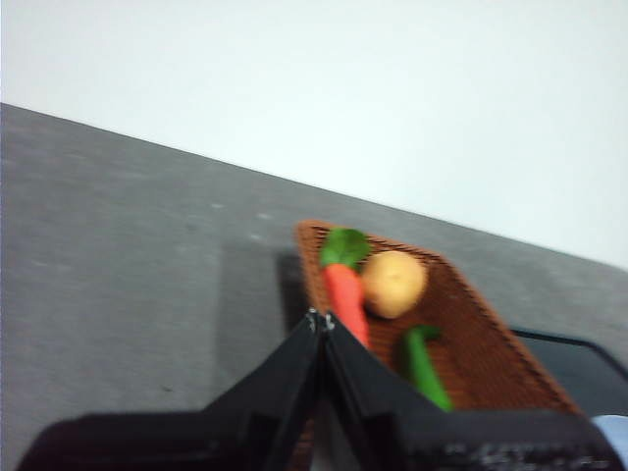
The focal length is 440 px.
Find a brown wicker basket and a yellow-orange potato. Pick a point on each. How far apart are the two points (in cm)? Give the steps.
Brown wicker basket: at (491, 345), depth ≈ 40.1 cm
Yellow-orange potato: at (392, 283), depth ≈ 41.7 cm
Gap in the image plane ≈ 10.1 cm
Depth gap = 41.7 − 40.1 = 1.6 cm
Total distance = √(gap in the image plane² + depth gap²) = √(10.1² + 1.6²) = 10.2 cm
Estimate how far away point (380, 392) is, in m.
0.085
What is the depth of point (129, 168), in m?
0.588
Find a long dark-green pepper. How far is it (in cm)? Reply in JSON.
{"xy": [424, 368], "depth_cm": 34.4}
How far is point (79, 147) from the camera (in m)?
0.591
